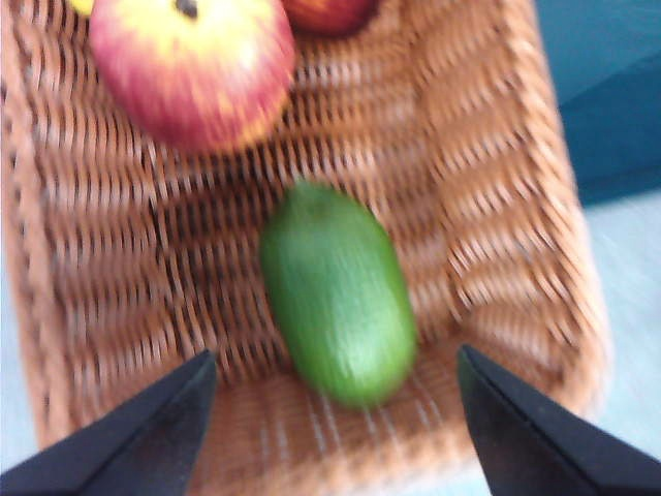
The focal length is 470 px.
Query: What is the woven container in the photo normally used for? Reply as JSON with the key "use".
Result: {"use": "holding or carrying things"}
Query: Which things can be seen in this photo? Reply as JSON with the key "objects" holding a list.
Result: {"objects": ["wicker basket", "red and yellow apple", "green oblong fruit or vegetable", "partly visible dark red round fruit", "partly visible yellow object", "black gripper fingers"]}
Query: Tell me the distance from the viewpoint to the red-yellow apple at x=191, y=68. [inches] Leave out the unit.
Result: 5.9
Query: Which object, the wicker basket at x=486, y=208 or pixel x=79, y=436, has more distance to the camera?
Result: wicker basket at x=486, y=208
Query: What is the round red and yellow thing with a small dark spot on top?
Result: It looks like an apple, possibly an artificial one.
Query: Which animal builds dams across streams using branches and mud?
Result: The beaver builds dams across streams.
